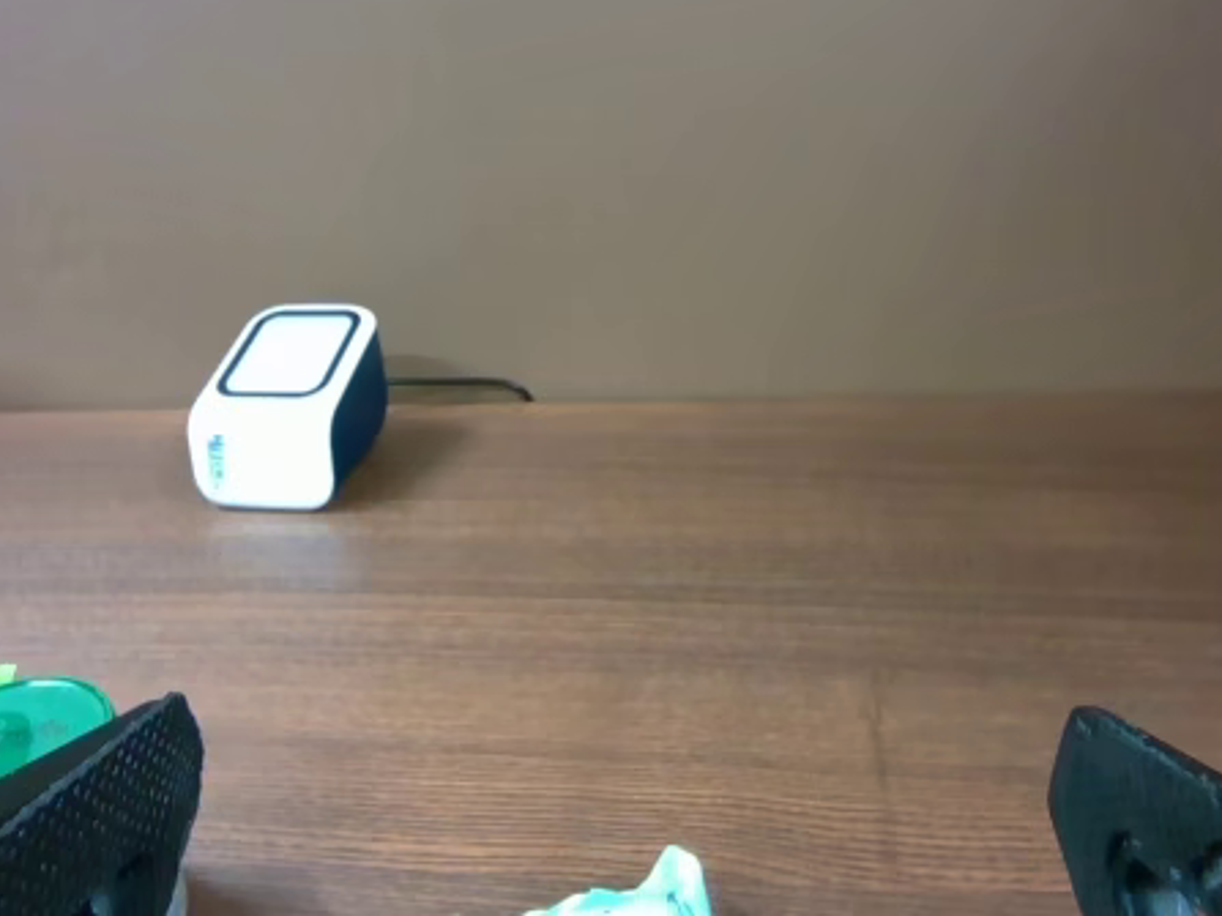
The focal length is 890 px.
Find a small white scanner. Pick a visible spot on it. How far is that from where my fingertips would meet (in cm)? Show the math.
Where the fingertips would meet: pixel (624, 746), depth ≈ 9.5 cm
Small white scanner: pixel (285, 422), depth ≈ 50.2 cm
Forward = object depth − fingertip depth = 50.2 − 9.5 = 40.7 cm
Right of the fingertips ≈ -19.3 cm
Down from the fingertips ≈ -3.4 cm
Straight-line distance = √(forward² + right² + down²) = √(40.7² + (-19.3)² + (-3.4)²) = 45.2 cm
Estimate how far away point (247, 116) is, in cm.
57.9
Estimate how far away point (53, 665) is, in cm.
40.2
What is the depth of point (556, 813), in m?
0.31
